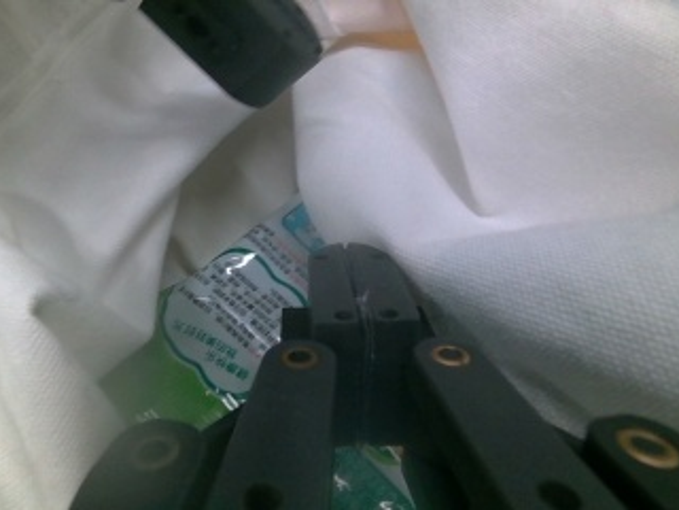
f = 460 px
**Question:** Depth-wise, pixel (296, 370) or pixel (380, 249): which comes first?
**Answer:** Pixel (296, 370)

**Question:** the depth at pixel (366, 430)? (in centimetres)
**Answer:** 7.9 centimetres

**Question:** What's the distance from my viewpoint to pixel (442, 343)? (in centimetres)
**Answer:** 7.4 centimetres

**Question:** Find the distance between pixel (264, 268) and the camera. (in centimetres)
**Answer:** 14.5 centimetres

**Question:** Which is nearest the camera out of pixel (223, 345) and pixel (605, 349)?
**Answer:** Pixel (605, 349)

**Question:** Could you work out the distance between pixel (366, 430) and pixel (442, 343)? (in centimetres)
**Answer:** 2.0 centimetres

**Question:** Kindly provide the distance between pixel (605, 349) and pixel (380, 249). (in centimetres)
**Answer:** 4.5 centimetres

